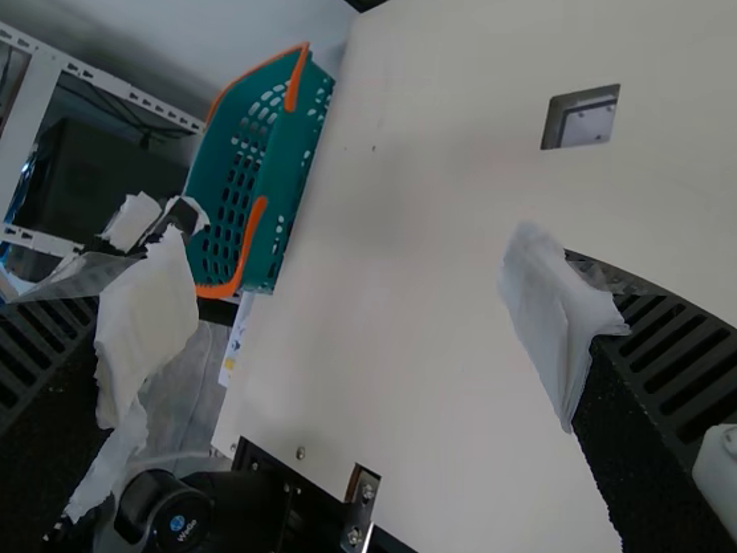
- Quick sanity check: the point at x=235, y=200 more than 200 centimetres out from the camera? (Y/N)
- N.
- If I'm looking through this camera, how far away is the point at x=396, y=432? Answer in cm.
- 48.0 centimetres.
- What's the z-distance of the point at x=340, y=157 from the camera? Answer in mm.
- 673 millimetres.
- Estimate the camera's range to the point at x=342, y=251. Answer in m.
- 0.616 metres.
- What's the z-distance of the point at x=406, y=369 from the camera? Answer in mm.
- 492 millimetres.
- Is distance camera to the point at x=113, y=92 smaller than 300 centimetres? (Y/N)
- Y.
